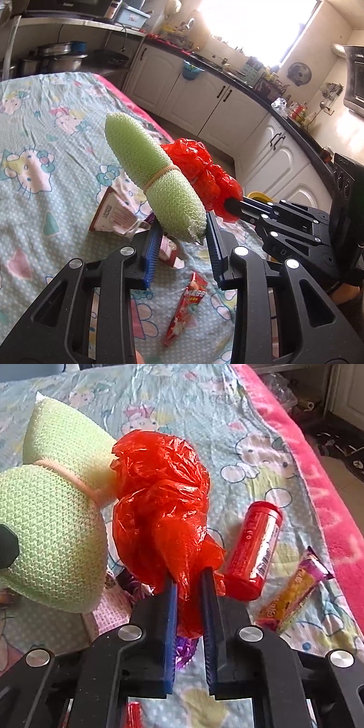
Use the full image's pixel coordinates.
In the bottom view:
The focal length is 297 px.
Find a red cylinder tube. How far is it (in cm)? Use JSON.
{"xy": [251, 555], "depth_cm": 22.4}
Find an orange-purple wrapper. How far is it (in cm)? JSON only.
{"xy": [293, 591], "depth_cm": 19.9}
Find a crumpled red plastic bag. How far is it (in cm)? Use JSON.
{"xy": [162, 500], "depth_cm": 12.9}
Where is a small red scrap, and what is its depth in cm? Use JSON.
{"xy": [133, 721], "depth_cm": 15.0}
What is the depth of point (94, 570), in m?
0.137
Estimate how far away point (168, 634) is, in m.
0.081
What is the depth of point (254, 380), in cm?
55.7
